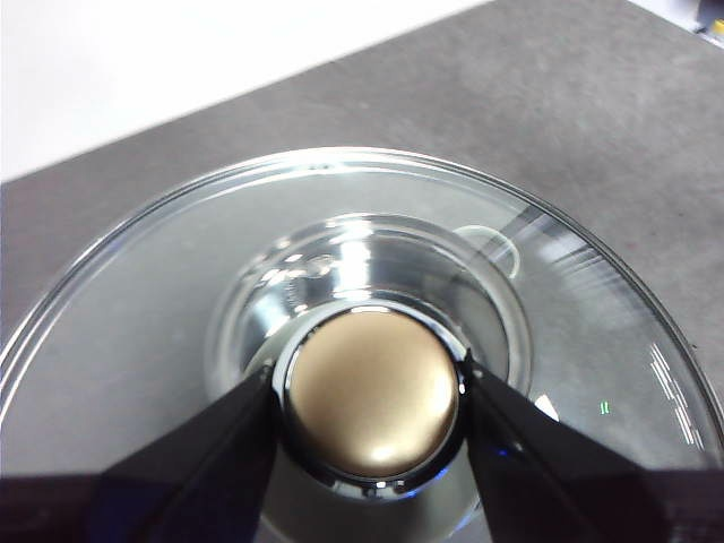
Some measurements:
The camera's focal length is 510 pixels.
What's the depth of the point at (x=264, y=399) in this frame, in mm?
108 millimetres
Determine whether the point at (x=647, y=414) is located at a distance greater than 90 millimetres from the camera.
yes
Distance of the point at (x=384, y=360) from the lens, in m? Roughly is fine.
0.11 metres
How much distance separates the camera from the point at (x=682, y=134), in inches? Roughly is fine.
29 inches
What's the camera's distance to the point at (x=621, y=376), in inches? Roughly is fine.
8 inches
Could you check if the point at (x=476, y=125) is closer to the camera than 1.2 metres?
yes
